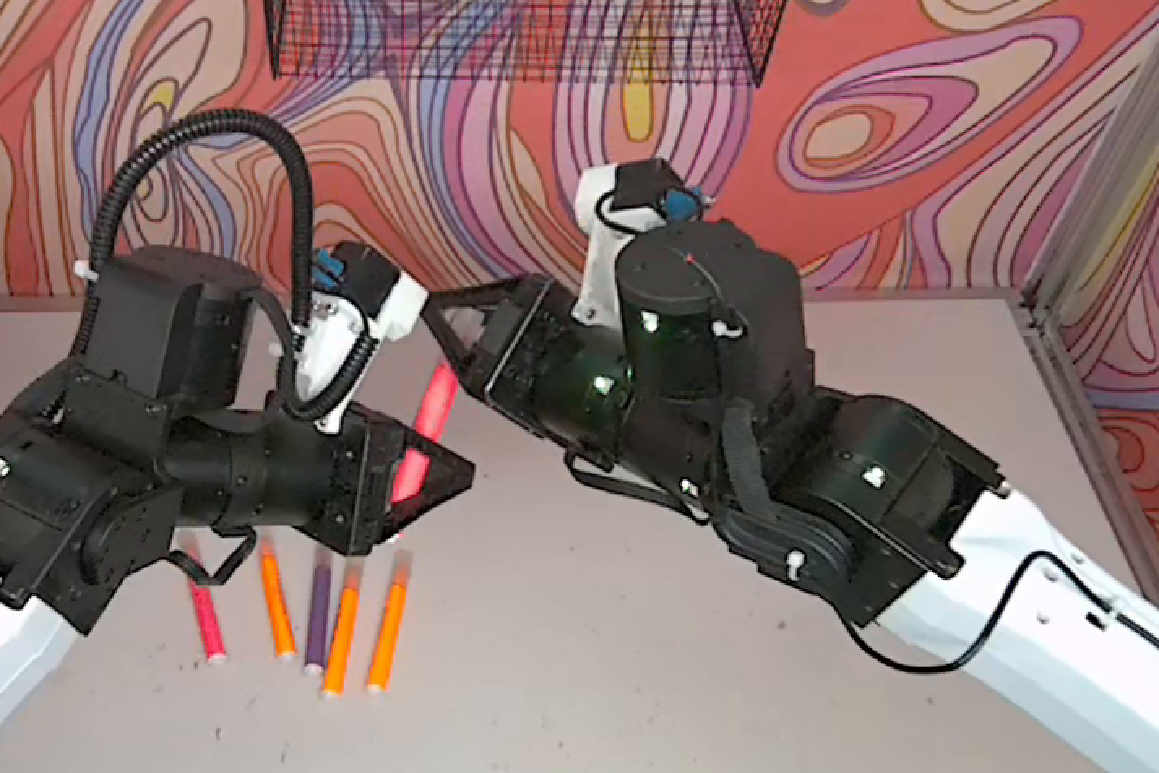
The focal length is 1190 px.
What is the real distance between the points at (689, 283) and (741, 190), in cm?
78.1
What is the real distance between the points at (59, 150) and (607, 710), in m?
0.72
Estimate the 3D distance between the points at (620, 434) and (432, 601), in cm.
50.9
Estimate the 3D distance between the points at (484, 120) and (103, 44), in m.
0.35
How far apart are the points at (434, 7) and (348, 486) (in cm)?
61.6
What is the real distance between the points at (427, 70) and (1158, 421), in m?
0.75
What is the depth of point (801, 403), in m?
0.50
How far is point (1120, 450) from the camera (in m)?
1.18
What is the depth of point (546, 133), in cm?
114.6
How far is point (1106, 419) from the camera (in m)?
1.21
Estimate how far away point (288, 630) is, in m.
0.98
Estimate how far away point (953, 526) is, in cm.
46.1
